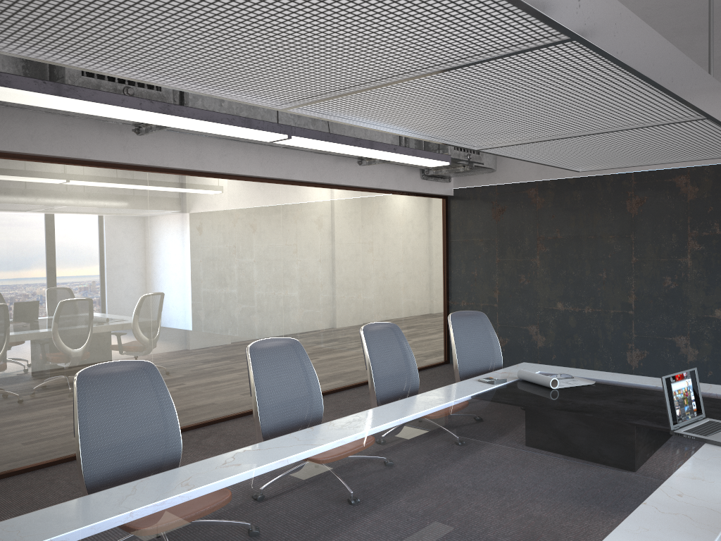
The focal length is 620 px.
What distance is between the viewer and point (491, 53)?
2.05 meters

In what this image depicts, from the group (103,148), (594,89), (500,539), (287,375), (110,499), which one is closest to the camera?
(500,539)

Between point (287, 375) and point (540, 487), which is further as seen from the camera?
point (287, 375)

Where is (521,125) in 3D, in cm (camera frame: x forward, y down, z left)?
(329, -77, -85)

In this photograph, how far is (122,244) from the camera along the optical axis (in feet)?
17.7

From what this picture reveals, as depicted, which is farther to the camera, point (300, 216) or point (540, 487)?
point (300, 216)

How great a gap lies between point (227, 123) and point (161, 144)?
1.84 m

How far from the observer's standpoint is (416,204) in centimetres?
854

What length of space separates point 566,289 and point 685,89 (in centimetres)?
545

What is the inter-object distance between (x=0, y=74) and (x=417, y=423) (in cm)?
268

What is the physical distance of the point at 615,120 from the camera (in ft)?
10.5

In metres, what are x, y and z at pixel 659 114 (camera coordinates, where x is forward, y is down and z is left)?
(3.08, -0.77, -1.47)

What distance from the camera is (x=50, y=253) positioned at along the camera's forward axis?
16.2 ft

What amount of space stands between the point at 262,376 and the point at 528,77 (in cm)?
205

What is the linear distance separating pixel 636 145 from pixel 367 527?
309 centimetres

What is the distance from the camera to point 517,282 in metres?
8.35

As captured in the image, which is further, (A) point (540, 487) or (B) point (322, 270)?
(B) point (322, 270)

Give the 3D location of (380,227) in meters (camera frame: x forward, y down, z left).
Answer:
(7.97, -0.54, -0.26)

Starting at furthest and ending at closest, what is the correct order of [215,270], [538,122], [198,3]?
[215,270]
[538,122]
[198,3]

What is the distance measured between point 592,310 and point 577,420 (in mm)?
4706

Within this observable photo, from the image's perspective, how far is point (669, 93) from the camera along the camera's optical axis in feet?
8.43

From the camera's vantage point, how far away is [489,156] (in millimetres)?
7877

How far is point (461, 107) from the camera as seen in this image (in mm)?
2856
